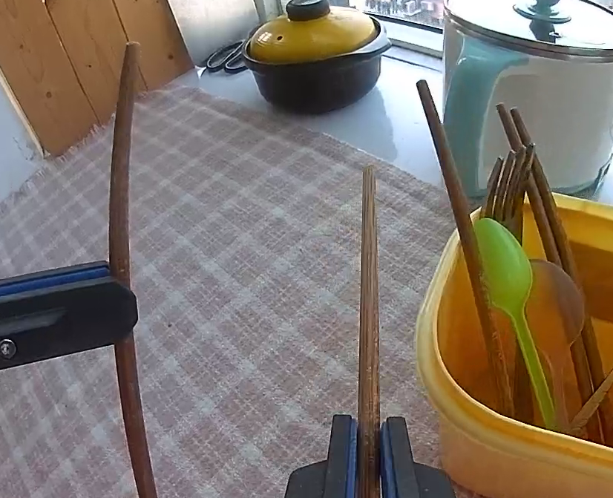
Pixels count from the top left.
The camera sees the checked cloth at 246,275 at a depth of 14.6 inches.
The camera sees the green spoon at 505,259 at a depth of 6.7 inches.
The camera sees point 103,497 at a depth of 10.4 inches.
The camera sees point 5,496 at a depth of 10.8 inches.
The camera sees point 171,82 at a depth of 26.5 inches.
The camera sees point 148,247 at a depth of 16.5 inches.
